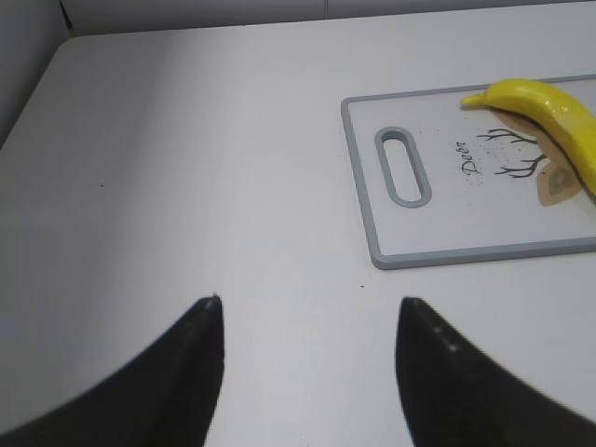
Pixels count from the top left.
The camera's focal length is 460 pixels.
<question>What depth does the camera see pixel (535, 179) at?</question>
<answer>43.4 centimetres.</answer>
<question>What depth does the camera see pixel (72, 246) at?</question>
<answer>41.8 centimetres.</answer>
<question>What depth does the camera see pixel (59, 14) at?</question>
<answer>65.7 centimetres.</answer>
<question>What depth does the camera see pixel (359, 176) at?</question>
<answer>45.0 centimetres.</answer>
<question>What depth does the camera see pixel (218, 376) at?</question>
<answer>11.3 centimetres.</answer>
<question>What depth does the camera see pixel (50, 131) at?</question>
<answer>52.5 centimetres.</answer>
